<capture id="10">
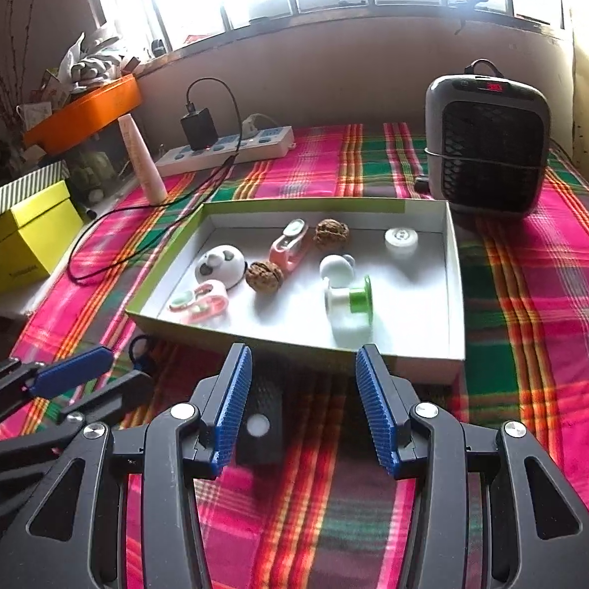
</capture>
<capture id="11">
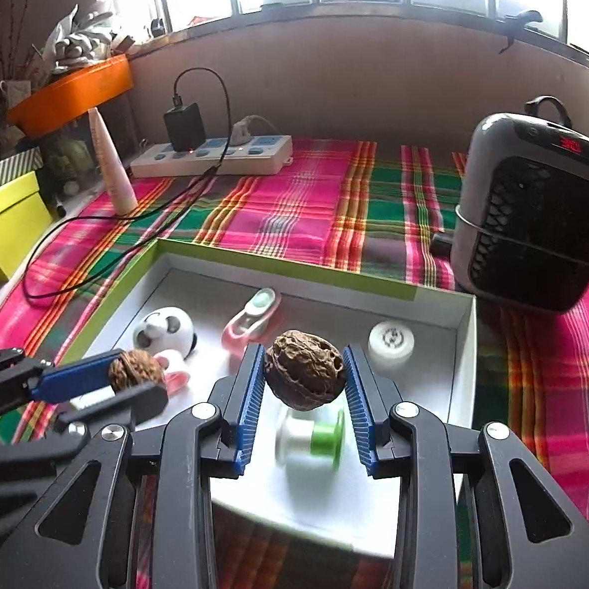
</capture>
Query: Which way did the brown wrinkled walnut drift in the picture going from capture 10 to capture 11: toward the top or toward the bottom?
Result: Toward the bottom.
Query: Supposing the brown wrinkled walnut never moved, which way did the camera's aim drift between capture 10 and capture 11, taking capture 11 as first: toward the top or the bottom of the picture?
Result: The bottom.
